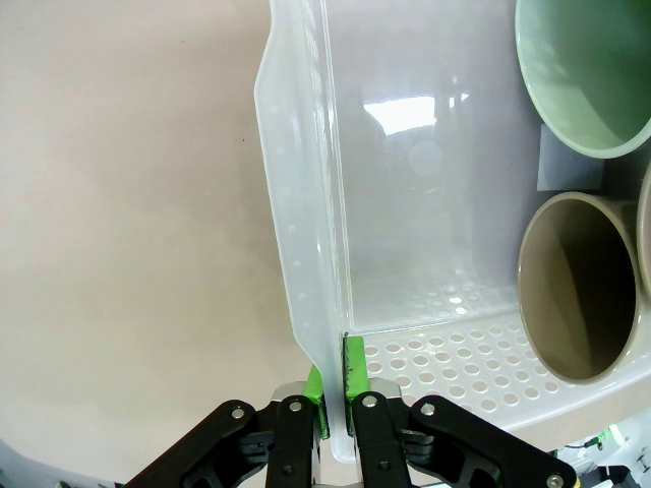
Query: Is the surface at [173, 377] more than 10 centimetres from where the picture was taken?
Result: Yes
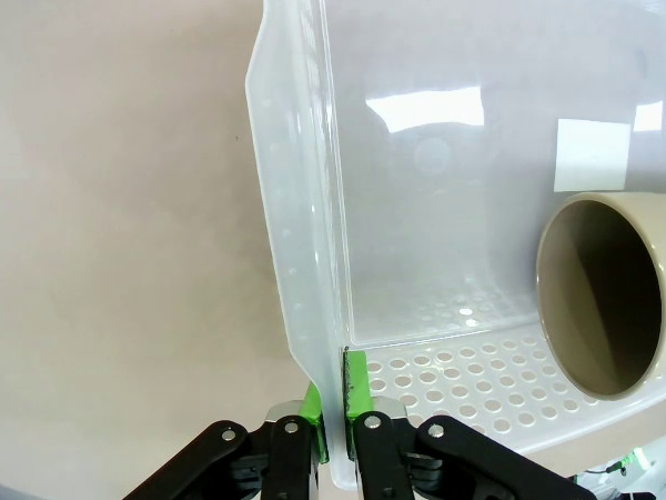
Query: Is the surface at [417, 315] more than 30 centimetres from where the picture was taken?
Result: No
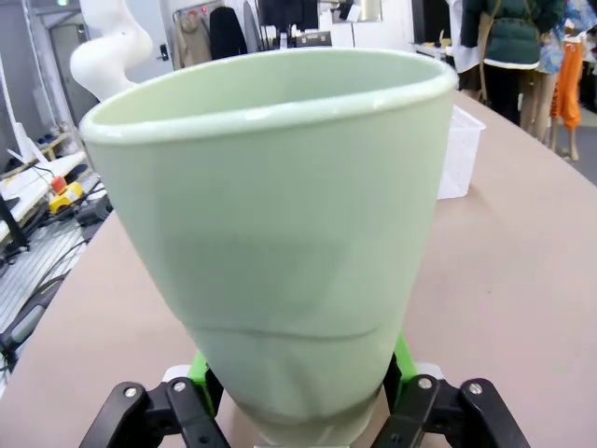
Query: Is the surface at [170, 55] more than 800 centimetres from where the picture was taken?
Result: No
